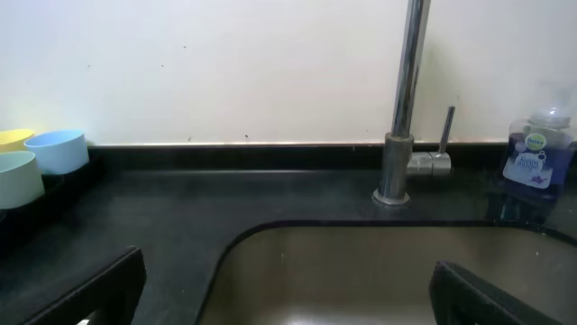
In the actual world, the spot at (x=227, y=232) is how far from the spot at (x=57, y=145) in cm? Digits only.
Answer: 29
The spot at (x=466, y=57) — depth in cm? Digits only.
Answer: 43
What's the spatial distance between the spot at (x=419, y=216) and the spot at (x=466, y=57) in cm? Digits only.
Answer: 25
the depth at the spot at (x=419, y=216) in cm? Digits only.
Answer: 38
